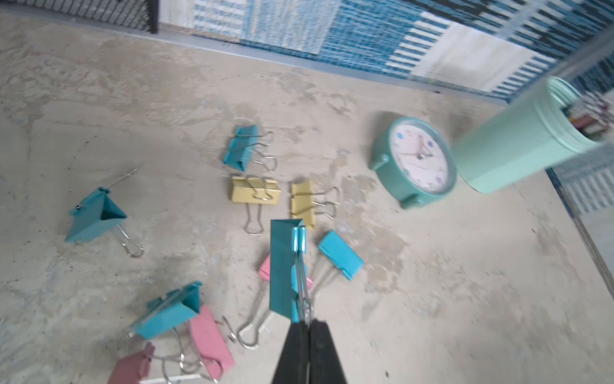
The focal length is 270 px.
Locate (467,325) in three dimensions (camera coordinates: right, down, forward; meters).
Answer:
(0.206, 0.159, 0.352)

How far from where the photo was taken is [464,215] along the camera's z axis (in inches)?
16.82

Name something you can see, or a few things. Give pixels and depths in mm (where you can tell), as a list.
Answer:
- teal binder clip (282, 270)
- floor (461, 324): 348 mm

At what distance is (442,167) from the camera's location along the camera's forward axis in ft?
1.311

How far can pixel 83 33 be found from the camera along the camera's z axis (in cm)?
30.0

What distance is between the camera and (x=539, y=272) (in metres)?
0.448

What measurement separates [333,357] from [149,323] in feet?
0.609

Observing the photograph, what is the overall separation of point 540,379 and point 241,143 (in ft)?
1.575

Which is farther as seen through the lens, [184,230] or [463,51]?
[463,51]

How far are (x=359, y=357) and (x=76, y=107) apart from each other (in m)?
0.367

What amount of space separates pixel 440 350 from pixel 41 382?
0.364 m

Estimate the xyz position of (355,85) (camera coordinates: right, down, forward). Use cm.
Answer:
(8.0, -16.6, 44.5)

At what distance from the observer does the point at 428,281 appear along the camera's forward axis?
35.3 cm

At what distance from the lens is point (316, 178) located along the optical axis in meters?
0.345

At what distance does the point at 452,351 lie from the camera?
0.329 metres

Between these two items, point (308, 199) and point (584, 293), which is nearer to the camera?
point (308, 199)

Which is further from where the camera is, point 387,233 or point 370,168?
point 370,168

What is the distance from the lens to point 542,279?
44.4 centimetres
